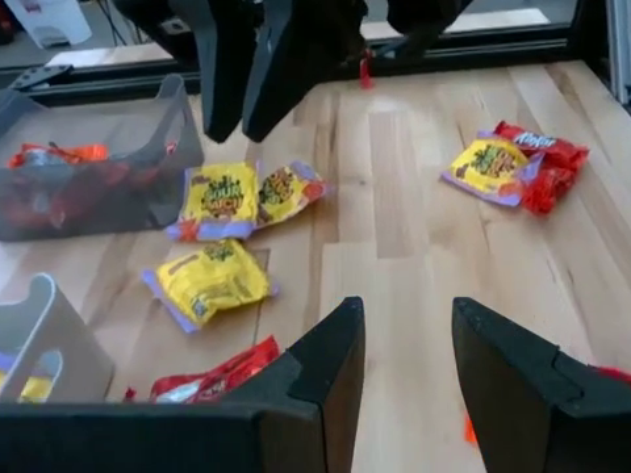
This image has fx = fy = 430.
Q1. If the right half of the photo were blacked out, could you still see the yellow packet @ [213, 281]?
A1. Yes

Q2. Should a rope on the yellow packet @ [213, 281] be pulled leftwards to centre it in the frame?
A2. No

